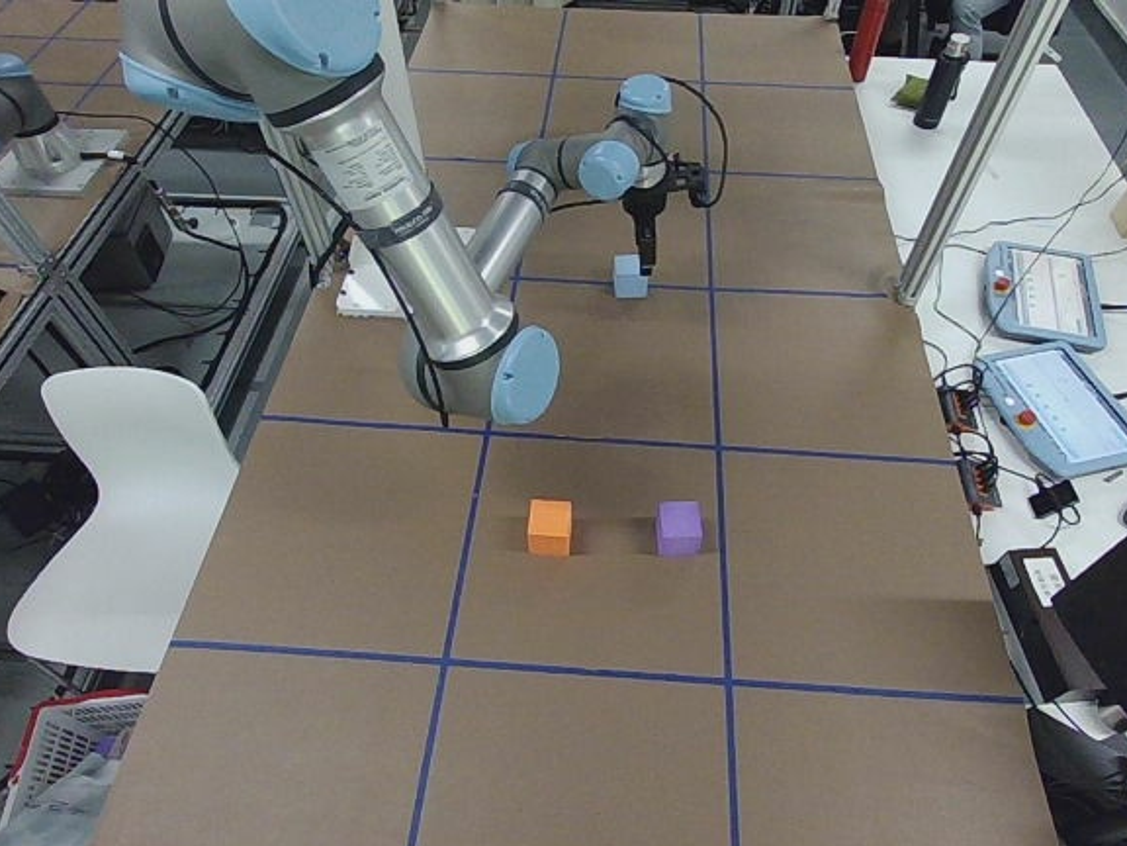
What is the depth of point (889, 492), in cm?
118.4
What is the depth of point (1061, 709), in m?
1.079
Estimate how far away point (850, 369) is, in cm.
134.0
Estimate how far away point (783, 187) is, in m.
1.655
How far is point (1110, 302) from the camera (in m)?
1.579
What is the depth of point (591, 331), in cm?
139.2
